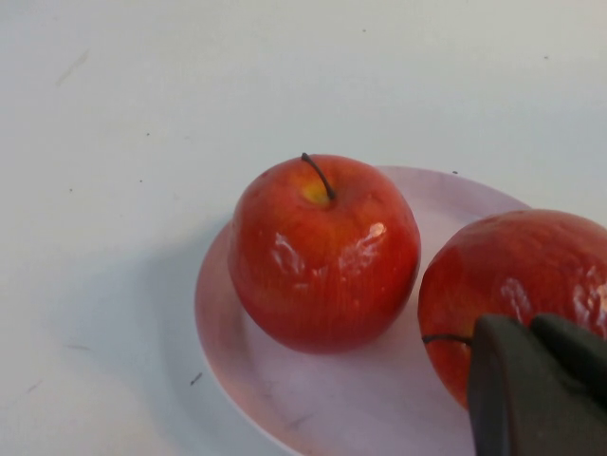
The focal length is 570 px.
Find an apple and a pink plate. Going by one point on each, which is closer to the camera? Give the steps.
Apple: at (325, 249), depth ≈ 20.6 cm
Pink plate: at (376, 399), depth ≈ 23.4 cm
Depths: 20.6 < 23.4
Closer to the camera: apple
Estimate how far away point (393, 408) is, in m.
0.231
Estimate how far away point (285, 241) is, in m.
0.209
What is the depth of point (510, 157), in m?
0.364
